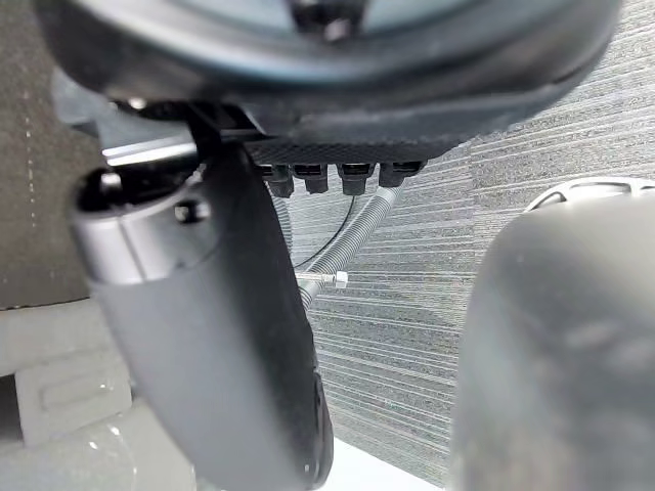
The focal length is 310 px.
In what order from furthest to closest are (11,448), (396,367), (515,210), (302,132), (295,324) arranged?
1. (396,367)
2. (515,210)
3. (11,448)
4. (295,324)
5. (302,132)

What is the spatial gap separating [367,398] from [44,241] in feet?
2.66

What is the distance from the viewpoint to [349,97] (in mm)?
48

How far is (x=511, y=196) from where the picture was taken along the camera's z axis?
22.22 inches

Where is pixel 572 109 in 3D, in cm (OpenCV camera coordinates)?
(39.0, -22.8, 49.7)

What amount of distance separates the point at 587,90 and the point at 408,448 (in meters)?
0.80

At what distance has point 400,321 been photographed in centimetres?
73.0

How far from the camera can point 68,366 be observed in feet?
0.47

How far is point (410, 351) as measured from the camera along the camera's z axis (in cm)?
71.9

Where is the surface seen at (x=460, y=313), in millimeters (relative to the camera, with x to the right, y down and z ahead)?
(264, 130, 637)

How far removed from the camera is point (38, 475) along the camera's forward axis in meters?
0.13

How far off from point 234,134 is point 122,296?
0.04m

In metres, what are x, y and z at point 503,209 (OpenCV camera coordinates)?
(0.318, -0.077, 0.575)

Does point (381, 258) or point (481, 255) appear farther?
point (381, 258)

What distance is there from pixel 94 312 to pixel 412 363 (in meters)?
0.68

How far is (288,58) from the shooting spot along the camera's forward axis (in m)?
0.04

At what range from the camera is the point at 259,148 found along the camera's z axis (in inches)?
2.86

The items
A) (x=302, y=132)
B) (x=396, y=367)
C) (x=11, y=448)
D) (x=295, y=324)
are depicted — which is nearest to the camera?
(x=302, y=132)

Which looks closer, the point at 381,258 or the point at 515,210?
the point at 515,210

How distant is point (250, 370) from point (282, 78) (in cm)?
6.3

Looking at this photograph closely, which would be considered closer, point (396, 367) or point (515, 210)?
point (515, 210)

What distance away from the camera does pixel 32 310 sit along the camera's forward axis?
130 mm

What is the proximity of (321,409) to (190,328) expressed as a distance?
0.07 metres
